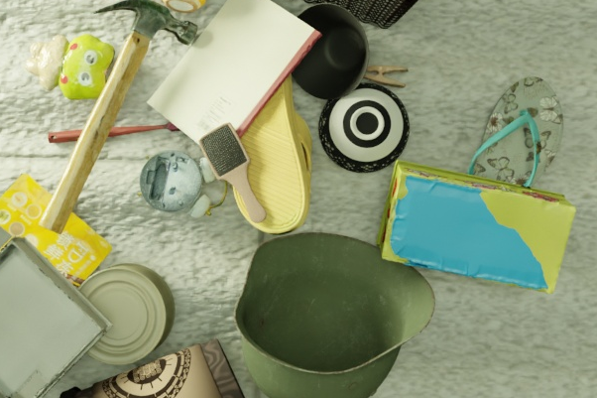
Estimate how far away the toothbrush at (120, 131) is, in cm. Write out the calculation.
Edge pixels: (47, 138), (173, 125)
Physical size across the line of sight ≈ 17.2 cm
Size in pixels = √((173 − 47)² + (138 − 125)²) = 127 px
Focal length ≈ 910 px
Distance = focal length × physical size / size in pixels = 910 × 17.2 / 127 = 123.2 cm
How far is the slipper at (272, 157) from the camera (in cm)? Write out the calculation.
Edge pixels: (283, 82), (296, 228)
Physical size across the line of sight ≈ 19.2 cm
Size in pixels = √((296 − 283)² + (228 − 82)²) = 147 px
Distance = focal length × physical size / size in pixels = 910 × 19.2 / 147 = 118.9 cm
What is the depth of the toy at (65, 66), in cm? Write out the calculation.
Edge pixels: (25, 63), (112, 63)
Physical size across the line of sight ≈ 11.6 cm
Size in pixels = 112 − 25 = 87 px
Distance = focal length × physical size / size in pixels = 910 × 11.6 / 87 = 121.3 cm
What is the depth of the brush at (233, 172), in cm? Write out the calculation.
Edge pixels: (213, 129), (262, 221)
Physical size across the line of sight ≈ 13.0 cm
Size in pixels = √((262 − 213)² + (221 − 129)²) = 104 px
Distance = focal length × physical size / size in pixels = 910 × 13.0 / 104 = 113.8 cm
